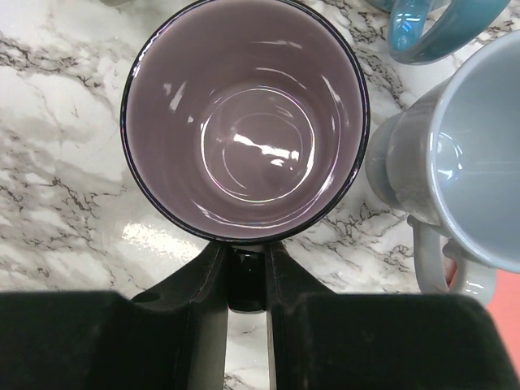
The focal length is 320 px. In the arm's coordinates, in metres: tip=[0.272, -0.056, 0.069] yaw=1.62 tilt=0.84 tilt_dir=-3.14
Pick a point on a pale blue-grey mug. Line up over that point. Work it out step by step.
Pale blue-grey mug: at (471, 155)
Going straight down, the gripper lands at: (248, 239)
Error right in the image: about 0.123 m
Error up in the image: about 0.041 m
Image right, in the arm's axes = (cos(yaw), sin(yaw)) = (cos(1.62), sin(1.62)) = (-0.049, 0.999)
Image up, in the arm's axes = (-sin(yaw), cos(yaw)) = (-0.999, -0.049)
Move = error right * image right + error up * image up = 0.123 * (-0.049, 0.999) + 0.041 * (-0.999, -0.049) = (-0.047, 0.121) m
New position = tip + move = (0.272, -0.056) + (-0.047, 0.121) = (0.225, 0.065) m
Distance to move = sqrt((-0.047)^2 + 0.121^2) = 0.130 m
Lined up before the move (within 0.02 m)? 0.130 >= 0.02, so no
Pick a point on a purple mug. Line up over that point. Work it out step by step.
Purple mug: at (244, 122)
Going straight down, the gripper lands at: (248, 239)
Error right in the image: about -0.001 m
Error up in the image: about 0.053 m
Image right, in the arm's axes = (cos(yaw), sin(yaw)) = (cos(1.62), sin(1.62)) = (-0.049, 0.999)
Image up, in the arm's axes = (-sin(yaw), cos(yaw)) = (-0.999, -0.049)
Move = error right * image right + error up * image up = -0.001 * (-0.049, 0.999) + 0.053 * (-0.999, -0.049) = (-0.053, -0.004) m
New position = tip + move = (0.272, -0.056) + (-0.053, -0.004) = (0.219, -0.060) m
Distance to move = sqrt((-0.053)^2 + (-0.004)^2) = 0.053 m
Lined up before the move (within 0.02 m)? 0.053 >= 0.02, so no
